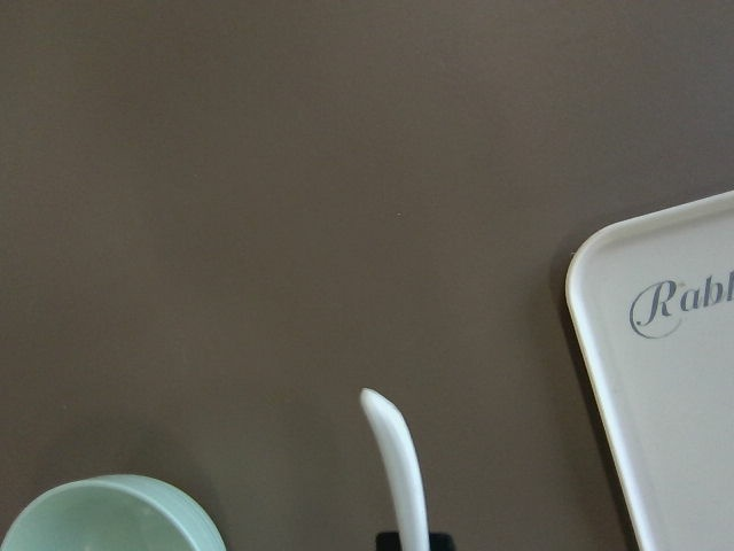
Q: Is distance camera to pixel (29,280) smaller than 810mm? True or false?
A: true
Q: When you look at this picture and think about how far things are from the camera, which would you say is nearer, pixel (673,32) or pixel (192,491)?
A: pixel (673,32)
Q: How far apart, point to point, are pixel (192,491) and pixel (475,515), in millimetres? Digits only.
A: 171
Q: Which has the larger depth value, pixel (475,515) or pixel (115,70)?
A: pixel (115,70)
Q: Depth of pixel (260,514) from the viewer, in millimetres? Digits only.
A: 318
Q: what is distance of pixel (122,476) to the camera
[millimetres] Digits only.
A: 298
